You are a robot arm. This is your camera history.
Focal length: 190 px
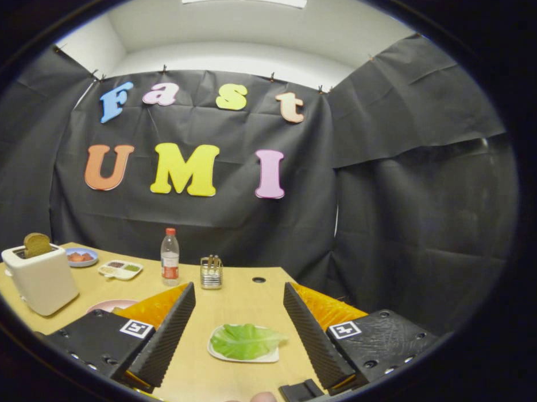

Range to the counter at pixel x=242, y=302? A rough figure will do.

About 46 centimeters.

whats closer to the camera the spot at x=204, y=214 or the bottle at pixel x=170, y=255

The bottle at pixel x=170, y=255.

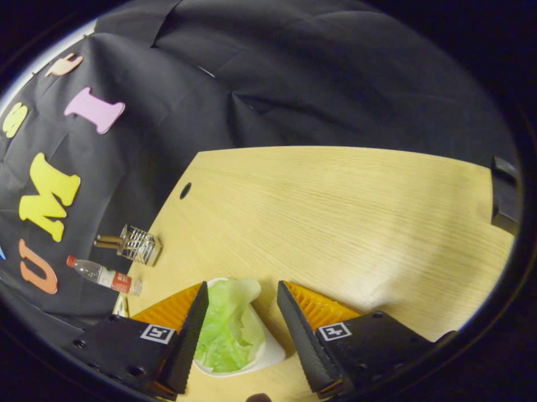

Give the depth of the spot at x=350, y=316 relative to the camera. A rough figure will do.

About 8 centimeters.

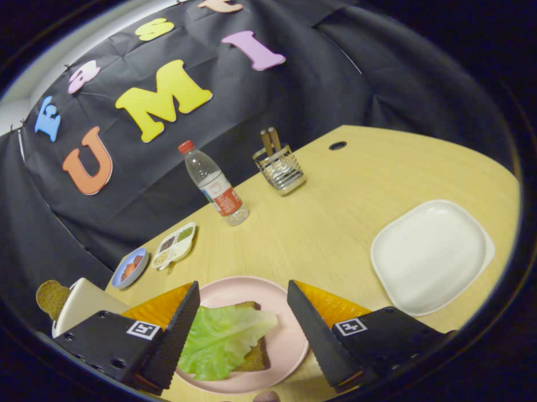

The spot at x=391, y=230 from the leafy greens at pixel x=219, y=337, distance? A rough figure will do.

About 24 centimeters.

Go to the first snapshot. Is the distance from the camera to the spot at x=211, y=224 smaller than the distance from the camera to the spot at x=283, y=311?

No.

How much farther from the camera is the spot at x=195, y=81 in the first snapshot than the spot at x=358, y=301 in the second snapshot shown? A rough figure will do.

80 centimeters.

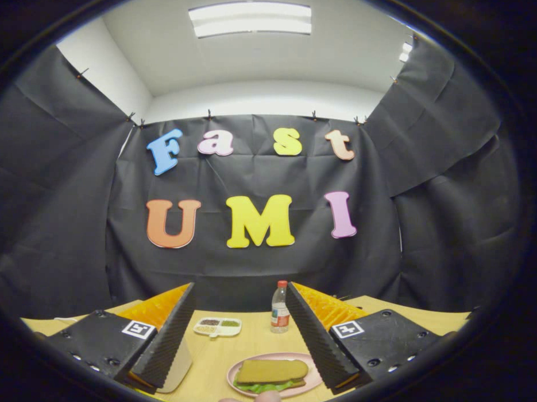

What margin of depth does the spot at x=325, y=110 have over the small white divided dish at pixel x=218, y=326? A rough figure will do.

About 96 centimeters.

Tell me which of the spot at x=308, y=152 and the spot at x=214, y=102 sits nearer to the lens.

The spot at x=308, y=152.

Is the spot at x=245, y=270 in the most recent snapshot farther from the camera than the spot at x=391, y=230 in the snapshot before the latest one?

Yes.

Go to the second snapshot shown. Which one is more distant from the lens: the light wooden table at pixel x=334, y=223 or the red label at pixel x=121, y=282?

The red label.

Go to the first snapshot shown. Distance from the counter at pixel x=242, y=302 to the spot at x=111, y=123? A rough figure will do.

About 129 centimeters.

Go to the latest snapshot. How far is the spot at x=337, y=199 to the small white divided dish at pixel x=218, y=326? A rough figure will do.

About 98 centimeters.

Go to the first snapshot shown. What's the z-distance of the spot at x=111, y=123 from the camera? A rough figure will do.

About 72 centimeters.

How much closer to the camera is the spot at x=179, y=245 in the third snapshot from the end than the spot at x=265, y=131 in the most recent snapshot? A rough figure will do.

86 centimeters.

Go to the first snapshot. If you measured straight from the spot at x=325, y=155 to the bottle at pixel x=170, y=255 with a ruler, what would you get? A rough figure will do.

About 107 centimeters.

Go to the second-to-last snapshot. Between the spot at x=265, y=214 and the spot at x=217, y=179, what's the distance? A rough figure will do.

About 13 centimeters.

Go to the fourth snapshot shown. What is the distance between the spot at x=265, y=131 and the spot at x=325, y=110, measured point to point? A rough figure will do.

About 73 centimeters.

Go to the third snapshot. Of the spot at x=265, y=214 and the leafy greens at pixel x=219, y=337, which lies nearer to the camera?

The leafy greens at pixel x=219, y=337.

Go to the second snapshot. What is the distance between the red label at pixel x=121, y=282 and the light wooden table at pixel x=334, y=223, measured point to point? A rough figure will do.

About 51 centimeters.

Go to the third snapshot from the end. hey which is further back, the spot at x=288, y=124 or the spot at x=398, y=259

The spot at x=288, y=124.

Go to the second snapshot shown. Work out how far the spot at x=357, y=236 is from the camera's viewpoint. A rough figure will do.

About 13 centimeters.

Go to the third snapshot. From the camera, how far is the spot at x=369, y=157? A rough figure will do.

About 37 centimeters.

